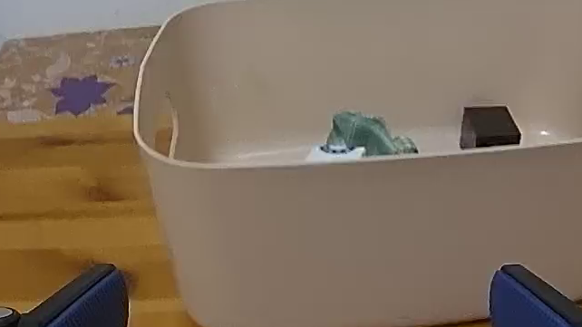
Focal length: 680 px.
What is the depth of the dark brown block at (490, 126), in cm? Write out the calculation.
Real size: about 3.9 cm
Edge pixels: (461, 128), (516, 125)
Size in pixels = sqrt((516 - 461)^2 + (128 - 125)^2) = 55 px
Distance from the camera = focal length * real size / size in pixels = 680 * 3.9 / 55 = 48.2 cm
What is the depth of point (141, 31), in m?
0.720
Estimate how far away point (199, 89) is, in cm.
45.0
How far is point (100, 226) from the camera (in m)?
0.426
